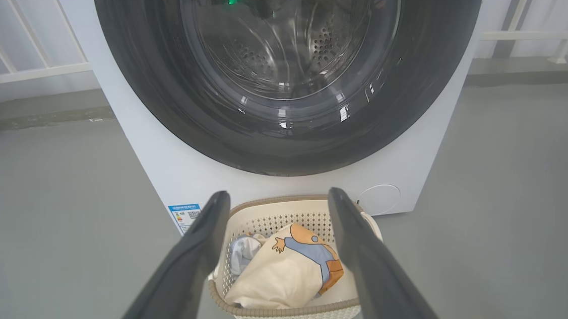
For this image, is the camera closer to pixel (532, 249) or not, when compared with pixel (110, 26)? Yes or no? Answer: No.
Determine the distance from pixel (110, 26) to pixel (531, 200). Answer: 94.6 centimetres.
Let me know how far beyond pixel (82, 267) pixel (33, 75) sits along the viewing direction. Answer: 46.2 centimetres.
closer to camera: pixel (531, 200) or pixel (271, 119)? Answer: Pixel (271, 119).
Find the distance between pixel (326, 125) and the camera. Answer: 39.9 centimetres.
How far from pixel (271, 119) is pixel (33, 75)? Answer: 124.9 centimetres.
